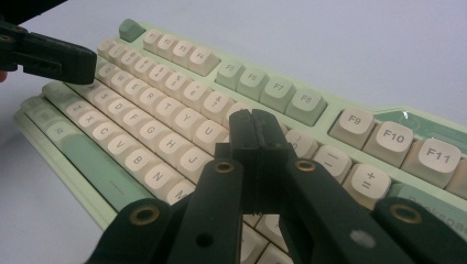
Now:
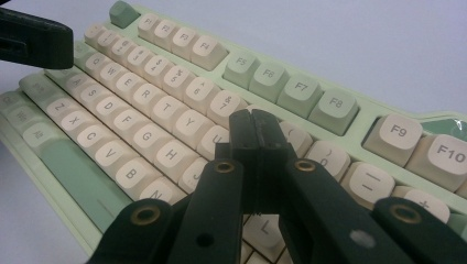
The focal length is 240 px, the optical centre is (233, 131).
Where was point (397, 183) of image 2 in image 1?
[353, 161]
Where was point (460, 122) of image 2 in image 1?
[406, 113]
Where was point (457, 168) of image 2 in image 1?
[398, 147]
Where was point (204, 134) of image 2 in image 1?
[198, 127]
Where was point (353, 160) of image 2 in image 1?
[319, 144]
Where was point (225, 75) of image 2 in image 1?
[217, 79]
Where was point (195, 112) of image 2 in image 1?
[191, 110]
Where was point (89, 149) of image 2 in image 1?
[103, 141]
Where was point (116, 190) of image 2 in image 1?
[124, 174]
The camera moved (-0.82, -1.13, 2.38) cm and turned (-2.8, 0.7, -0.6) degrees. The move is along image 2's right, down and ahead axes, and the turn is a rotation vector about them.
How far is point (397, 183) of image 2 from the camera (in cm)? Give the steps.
In image 1: (353, 161)
Lens distortion: small
With the camera's turn undone = (353, 161) rotated by (2.8, -0.7, 0.6) degrees = (349, 150)
Shift in x = 349 − 397 = -48 px
Pixels from centre = 349 − 233 = 116 px
Depth = (focal length × move right − pixels from centre × move ahead) ÷ shift = (240 × (-0.82) − 116 × 2.38) ÷ (-48) = (-196.8 − 276.08) ÷ (-48) = -472.88 ÷ (-48) = 9.9 cm
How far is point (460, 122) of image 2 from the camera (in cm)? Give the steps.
In image 1: (406, 113)
Lens distortion: small
With the camera's turn undone = (406, 113) rotated by (2.8, -0.7, 0.6) degrees = (403, 103)
Shift in x = 403 − 460 = -57 px
Pixels from centre = 403 − 233 = 170 px
Depth = (focal length × move right − pixels from centre × move ahead) ÷ shift = (240 × (-0.82) − 170 × 2.38) ÷ (-57) = (-196.8 − 404.6) ÷ (-57) = -601.4 ÷ (-57) = 10.6 cm
